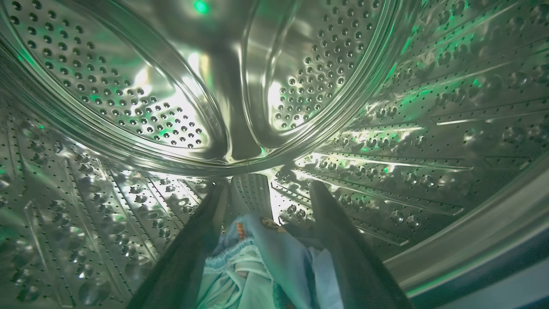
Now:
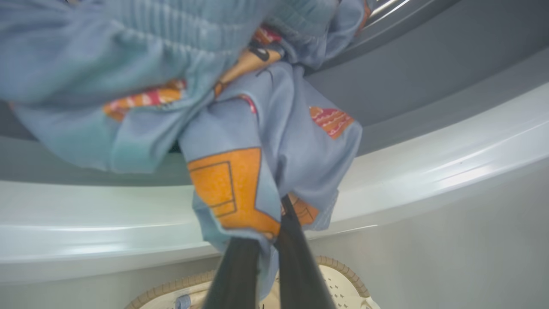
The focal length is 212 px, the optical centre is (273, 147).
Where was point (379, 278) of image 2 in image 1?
out of view
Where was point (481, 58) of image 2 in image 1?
out of view
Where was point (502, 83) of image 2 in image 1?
out of view
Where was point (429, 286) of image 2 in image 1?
out of view
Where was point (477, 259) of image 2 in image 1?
out of view
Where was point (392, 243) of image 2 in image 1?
out of view
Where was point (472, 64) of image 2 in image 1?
out of view
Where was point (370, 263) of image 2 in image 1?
out of view
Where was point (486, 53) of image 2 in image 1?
out of view
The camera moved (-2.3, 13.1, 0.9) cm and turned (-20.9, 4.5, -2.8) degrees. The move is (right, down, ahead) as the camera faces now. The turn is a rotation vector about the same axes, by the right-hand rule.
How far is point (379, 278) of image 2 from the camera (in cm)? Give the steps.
Match in image 1: out of view, so can't triangulate
Estimated depth ~ 35.7 cm
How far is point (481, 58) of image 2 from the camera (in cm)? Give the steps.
Match in image 1: out of view, so can't triangulate
Estimated depth ~ 8.6 cm
